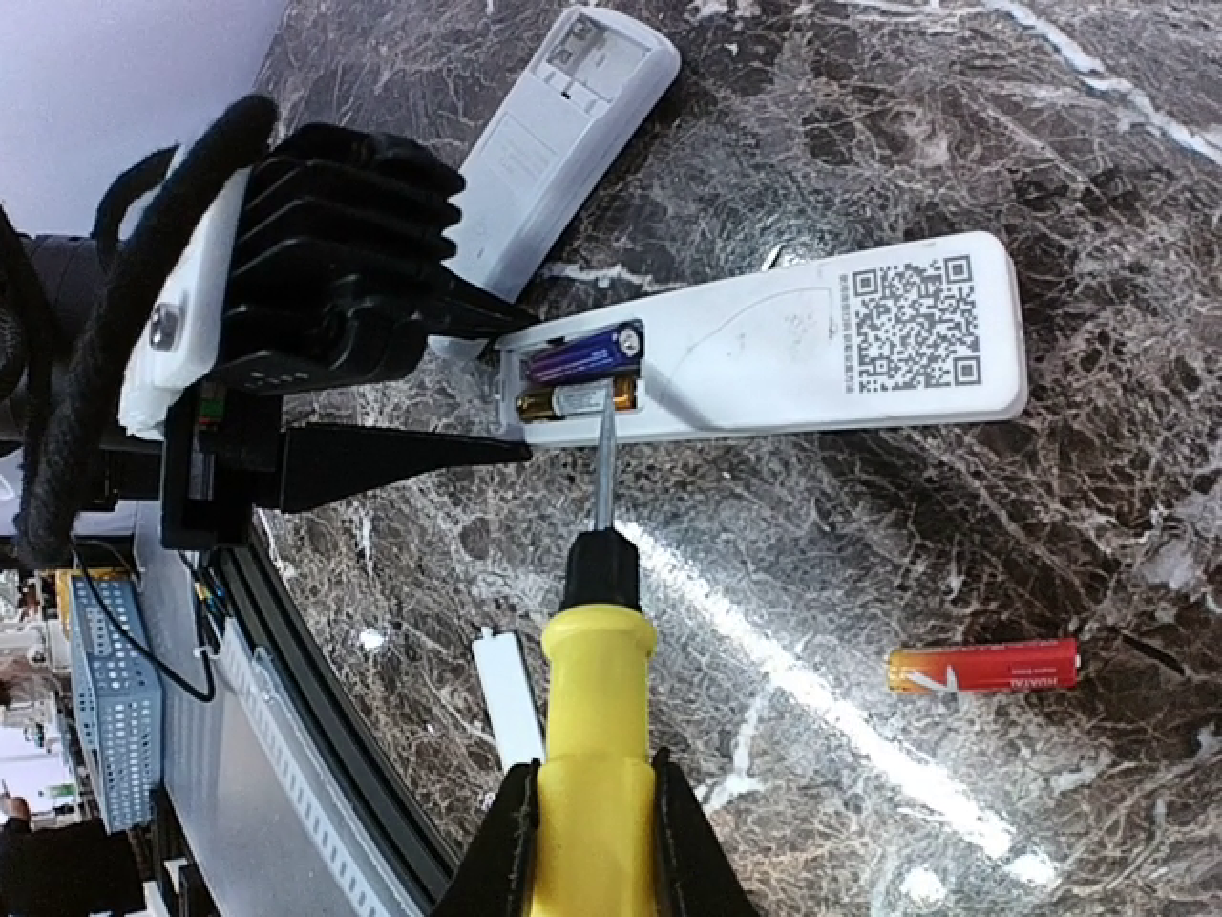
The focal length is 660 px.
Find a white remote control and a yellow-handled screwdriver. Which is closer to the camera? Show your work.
White remote control: pixel (604, 67), depth ≈ 18.5 cm
Yellow-handled screwdriver: pixel (596, 778), depth ≈ 8.0 cm
Comparison: 8.0 < 18.5
Closer to the camera: yellow-handled screwdriver
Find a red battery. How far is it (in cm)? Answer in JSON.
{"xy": [1041, 663], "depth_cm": 10.7}
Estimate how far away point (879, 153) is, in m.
0.14
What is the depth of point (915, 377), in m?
0.11
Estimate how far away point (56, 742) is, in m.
2.23
